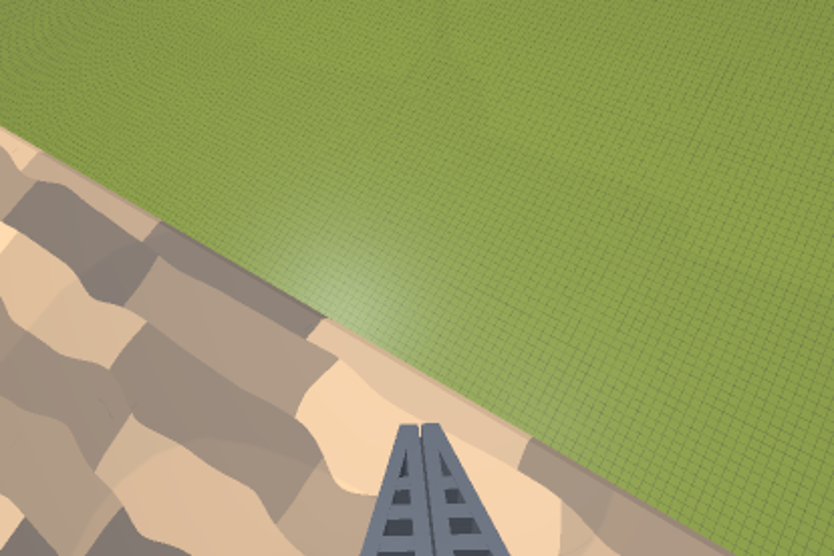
fingertip approach distance the point at 266,299: 105 mm
lateral correction for the point at 266,299: Left
